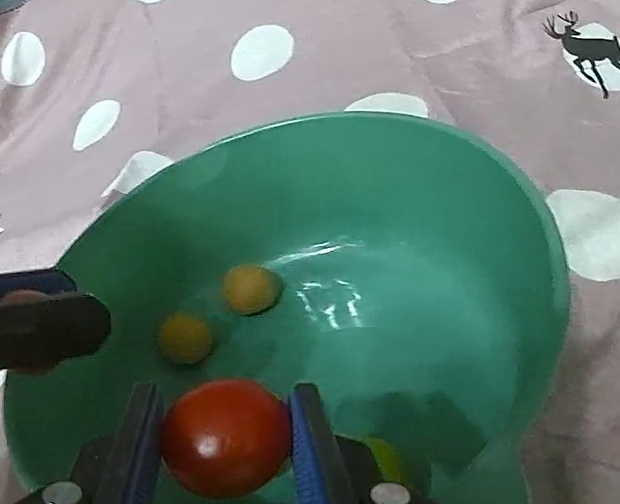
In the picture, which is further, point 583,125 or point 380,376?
point 583,125

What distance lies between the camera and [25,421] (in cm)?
15.5

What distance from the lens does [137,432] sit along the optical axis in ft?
0.30

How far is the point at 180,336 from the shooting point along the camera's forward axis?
238mm

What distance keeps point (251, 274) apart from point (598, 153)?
0.764 feet

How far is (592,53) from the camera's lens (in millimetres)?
339

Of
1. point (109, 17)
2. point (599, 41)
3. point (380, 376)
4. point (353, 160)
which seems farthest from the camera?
point (109, 17)

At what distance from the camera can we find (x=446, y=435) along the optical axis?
0.18m

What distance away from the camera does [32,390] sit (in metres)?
0.17

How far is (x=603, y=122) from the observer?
308mm

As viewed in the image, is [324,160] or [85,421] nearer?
[85,421]

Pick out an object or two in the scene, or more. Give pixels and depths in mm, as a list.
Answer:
- brighter red tomato (225,447): 100 mm

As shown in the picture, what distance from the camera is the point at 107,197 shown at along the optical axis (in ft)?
1.14

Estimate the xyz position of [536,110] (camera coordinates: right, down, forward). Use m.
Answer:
(0.166, -0.101, 0.332)

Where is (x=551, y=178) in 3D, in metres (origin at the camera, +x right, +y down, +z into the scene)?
(0.147, -0.044, 0.281)

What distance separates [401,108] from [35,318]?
0.31m

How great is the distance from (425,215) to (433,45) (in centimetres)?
25.7

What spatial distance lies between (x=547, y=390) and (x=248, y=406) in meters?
0.07
